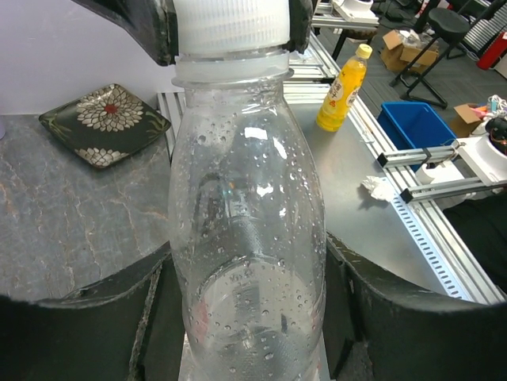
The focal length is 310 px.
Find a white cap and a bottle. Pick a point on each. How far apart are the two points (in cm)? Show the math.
White cap: at (214, 27), depth: about 6.9 cm
Bottle: at (247, 232), depth: about 8.9 cm
Offset across the image: about 4.9 cm
Depth offset = 8.9 - 6.9 = 2.0 cm
Total distance = sqrt(offset across the image^2 + depth offset^2) = sqrt(4.9^2 + 2.0^2) = 5.3 cm
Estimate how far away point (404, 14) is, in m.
3.745
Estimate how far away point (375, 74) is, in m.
2.736
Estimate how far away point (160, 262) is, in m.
0.096
